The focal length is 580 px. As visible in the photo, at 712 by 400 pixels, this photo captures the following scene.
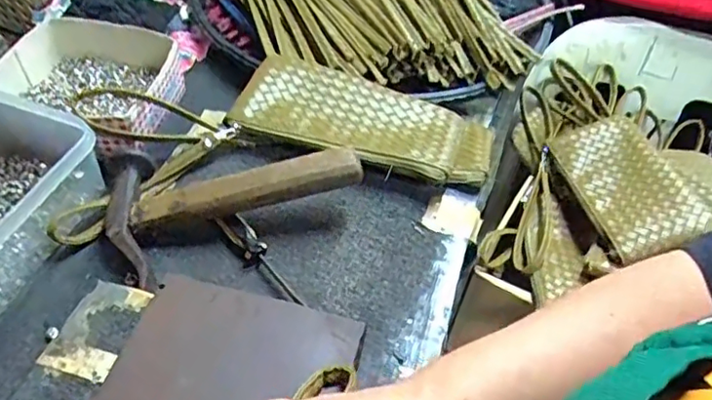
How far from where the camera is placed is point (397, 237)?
1.565 ft

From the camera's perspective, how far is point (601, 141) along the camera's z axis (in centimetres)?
70.4

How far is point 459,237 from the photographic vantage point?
482mm

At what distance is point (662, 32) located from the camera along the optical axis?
2.554 feet

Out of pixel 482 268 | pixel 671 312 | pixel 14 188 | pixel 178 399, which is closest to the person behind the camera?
pixel 671 312

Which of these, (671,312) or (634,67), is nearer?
(671,312)

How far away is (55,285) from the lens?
0.426 m

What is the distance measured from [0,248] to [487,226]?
0.722 meters

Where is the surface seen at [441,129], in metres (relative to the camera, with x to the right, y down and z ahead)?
(0.079, -0.065, 0.534)

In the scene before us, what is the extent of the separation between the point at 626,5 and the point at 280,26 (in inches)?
18.62

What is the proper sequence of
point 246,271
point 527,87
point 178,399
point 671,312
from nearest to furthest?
point 671,312 → point 178,399 → point 246,271 → point 527,87

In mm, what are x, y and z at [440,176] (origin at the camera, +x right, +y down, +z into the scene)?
(71, -20, 485)

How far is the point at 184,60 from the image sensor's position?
63.7cm

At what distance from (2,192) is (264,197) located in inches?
9.22

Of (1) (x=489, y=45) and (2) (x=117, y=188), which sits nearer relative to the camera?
(2) (x=117, y=188)

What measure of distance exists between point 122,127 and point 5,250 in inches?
5.27

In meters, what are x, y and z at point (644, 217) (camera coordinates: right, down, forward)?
(0.310, 0.018, 0.620)

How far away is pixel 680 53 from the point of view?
2.549ft

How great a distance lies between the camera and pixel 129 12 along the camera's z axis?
0.680m

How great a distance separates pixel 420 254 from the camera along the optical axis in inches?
18.30

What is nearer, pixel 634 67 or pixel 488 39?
pixel 488 39

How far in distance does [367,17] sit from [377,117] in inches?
5.20

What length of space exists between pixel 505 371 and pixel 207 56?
0.525m
